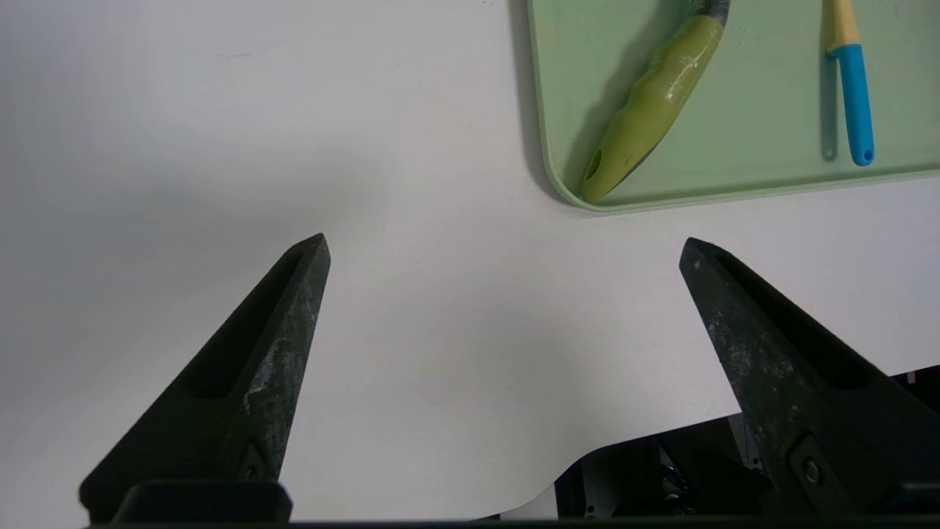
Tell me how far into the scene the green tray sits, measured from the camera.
29.9 cm
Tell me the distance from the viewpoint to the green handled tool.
25.0 cm
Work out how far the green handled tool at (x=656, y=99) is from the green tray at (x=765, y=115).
10.2 cm
